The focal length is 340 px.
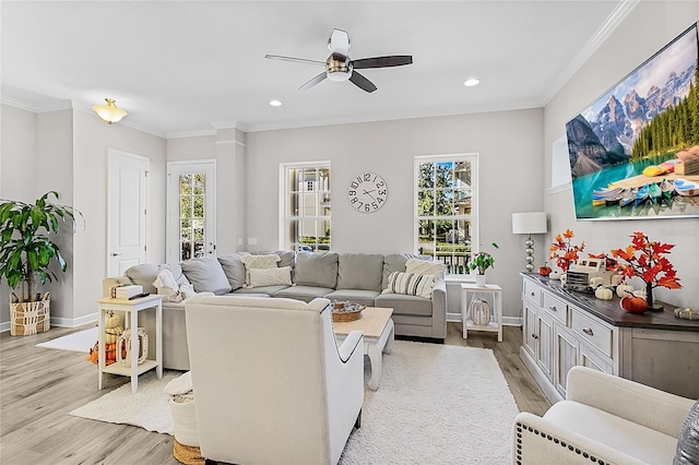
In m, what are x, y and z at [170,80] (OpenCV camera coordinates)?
(-1.97, -1.68, 3.75)

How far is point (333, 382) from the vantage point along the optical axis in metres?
1.56

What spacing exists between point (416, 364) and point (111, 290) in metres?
2.68

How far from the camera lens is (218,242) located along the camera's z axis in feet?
17.6

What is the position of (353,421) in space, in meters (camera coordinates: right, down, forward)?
(0.02, 1.08, 1.93)

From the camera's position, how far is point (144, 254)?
553 cm

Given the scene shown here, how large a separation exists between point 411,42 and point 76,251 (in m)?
4.75

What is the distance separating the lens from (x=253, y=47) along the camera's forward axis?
3057mm

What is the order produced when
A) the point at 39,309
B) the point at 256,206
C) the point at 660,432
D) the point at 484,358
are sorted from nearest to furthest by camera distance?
the point at 660,432, the point at 484,358, the point at 39,309, the point at 256,206

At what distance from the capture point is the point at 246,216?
18.2 ft

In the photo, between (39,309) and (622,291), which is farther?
(39,309)

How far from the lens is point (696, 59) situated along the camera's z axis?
1.72m

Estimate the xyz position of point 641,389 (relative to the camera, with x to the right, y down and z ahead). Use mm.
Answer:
(1242, 667, 1444)

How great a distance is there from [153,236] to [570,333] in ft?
19.4

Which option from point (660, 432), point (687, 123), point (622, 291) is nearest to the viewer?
point (660, 432)

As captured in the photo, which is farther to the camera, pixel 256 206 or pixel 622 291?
pixel 256 206

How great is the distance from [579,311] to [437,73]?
2687 millimetres

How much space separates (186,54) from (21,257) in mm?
3482

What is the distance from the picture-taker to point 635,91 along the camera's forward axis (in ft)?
7.16

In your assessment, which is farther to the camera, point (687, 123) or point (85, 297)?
point (85, 297)

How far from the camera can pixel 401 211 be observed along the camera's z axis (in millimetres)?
4883

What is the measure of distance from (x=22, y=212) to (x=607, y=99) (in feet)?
19.6

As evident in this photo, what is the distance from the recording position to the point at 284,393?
1.50 m
